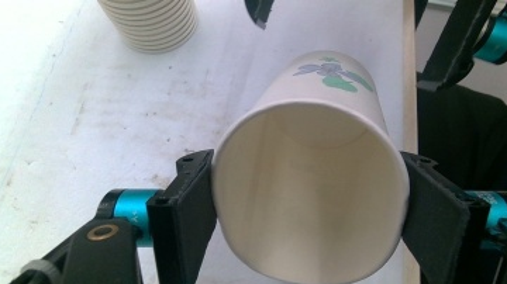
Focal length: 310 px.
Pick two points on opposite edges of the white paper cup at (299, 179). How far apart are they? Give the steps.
Physical size ~ 5.7 cm
Opposite edges: (217, 210), (391, 145)
Apparent size = sqrt((391 - 217)**2 + (210 - 145)**2) = 186 px
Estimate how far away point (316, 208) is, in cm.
13.2
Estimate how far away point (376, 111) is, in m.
0.09
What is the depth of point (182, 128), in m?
0.24
